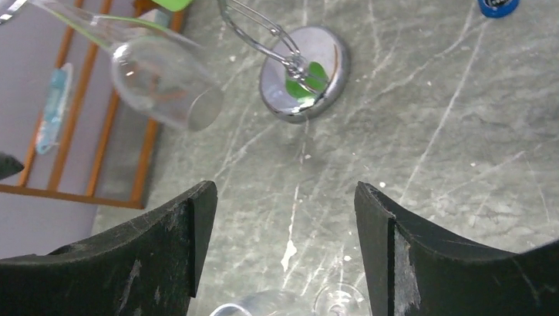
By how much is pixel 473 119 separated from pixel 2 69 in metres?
0.766

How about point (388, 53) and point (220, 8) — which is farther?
point (388, 53)

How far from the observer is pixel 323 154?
0.441 m

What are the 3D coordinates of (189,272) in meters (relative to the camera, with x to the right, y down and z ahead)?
(-0.030, 0.039, 0.116)

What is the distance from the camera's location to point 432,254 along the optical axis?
66 millimetres

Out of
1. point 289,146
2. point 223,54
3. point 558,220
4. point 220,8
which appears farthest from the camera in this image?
point 223,54

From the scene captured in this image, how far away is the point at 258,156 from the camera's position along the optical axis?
0.506 m

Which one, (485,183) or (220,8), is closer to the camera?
(485,183)

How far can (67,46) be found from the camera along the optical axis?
2.147 ft

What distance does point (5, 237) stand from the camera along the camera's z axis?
63.8 cm

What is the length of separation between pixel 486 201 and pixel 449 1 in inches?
9.60

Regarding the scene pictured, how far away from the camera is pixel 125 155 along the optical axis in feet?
2.335

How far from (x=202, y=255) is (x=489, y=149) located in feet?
1.033

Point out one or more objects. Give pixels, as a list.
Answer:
- clear hanging glass [162,75]

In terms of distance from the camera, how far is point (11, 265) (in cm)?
4.6

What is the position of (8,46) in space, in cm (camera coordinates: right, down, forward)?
(-49.2, -20.3, 62.6)

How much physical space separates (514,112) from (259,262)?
35.1cm

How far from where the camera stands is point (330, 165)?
1.413 ft
